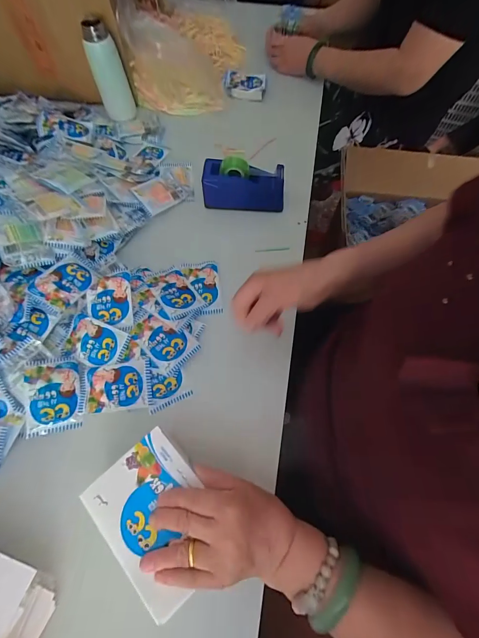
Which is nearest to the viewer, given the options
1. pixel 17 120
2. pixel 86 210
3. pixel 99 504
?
pixel 99 504

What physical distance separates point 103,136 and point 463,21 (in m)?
0.746

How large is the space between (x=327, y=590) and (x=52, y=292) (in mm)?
482

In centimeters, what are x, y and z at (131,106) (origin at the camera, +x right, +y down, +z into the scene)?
(-24.8, -48.9, 69.8)

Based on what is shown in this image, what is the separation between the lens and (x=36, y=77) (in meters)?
0.679

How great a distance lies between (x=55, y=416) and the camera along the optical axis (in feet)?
1.352

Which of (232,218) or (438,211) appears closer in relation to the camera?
(438,211)

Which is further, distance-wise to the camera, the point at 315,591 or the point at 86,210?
the point at 86,210

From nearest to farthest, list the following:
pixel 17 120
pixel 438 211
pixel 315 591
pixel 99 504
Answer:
pixel 315 591 → pixel 99 504 → pixel 438 211 → pixel 17 120

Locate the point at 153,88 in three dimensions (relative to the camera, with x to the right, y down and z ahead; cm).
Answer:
(-19.2, -51.6, 67.9)

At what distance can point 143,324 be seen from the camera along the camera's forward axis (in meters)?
0.456

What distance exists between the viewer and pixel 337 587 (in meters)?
0.277

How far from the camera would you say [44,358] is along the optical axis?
0.425m

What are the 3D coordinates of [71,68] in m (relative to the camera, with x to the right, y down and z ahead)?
(-0.351, -0.523, 0.635)

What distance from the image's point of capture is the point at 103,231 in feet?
1.653

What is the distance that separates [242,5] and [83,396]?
115.4 cm

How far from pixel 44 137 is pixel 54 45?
193 mm

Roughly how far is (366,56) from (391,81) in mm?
85

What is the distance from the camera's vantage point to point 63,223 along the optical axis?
49.0 centimetres

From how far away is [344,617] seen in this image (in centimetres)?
27.0

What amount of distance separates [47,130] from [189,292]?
44.0cm

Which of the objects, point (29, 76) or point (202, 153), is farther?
point (202, 153)

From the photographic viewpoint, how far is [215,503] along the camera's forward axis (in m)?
0.291
